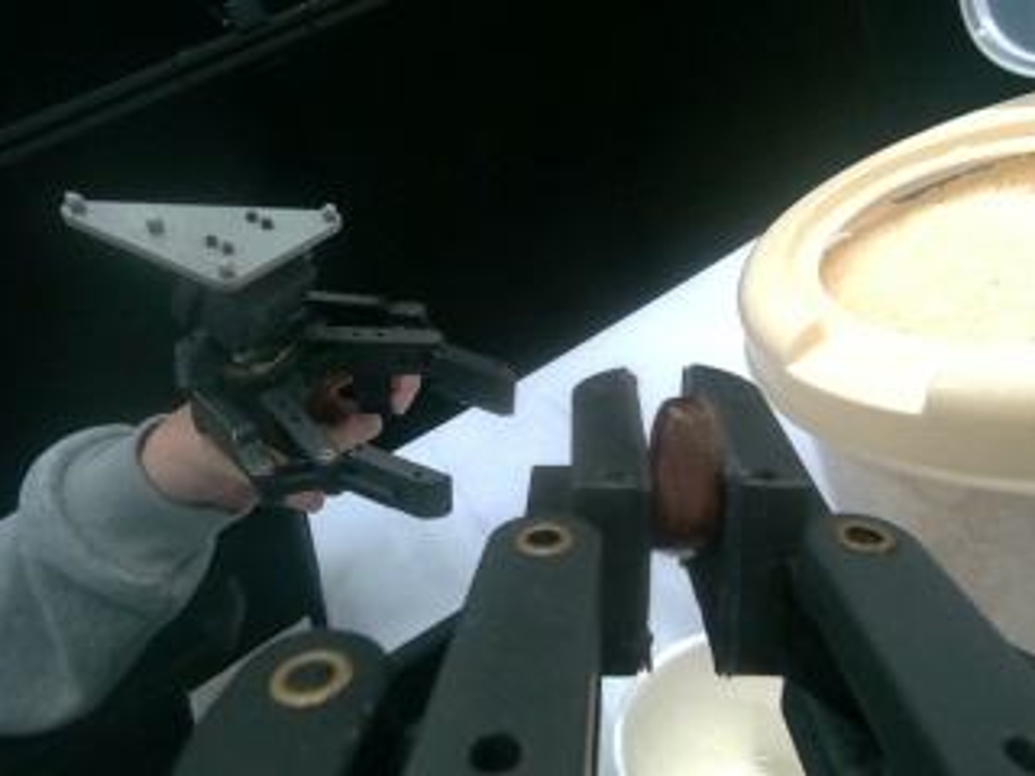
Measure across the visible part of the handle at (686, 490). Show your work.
Real size: about 1.9 cm
Edges: (682, 399), (690, 548)
Size in pixels = sqrt((690 - 682)^2 + (548 - 399)^2) = 149 px
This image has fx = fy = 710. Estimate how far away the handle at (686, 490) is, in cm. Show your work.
Distance = focal length * real size / size in pixels = 710 * 1.9 / 149 = 9.1 cm
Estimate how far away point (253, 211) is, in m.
0.275
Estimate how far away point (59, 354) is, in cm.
98.0
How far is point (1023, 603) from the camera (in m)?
0.175
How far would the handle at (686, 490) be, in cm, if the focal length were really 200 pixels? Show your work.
Distance = focal length * real size / size in pixels = 200 * 1.9 / 149 = 2.6 cm
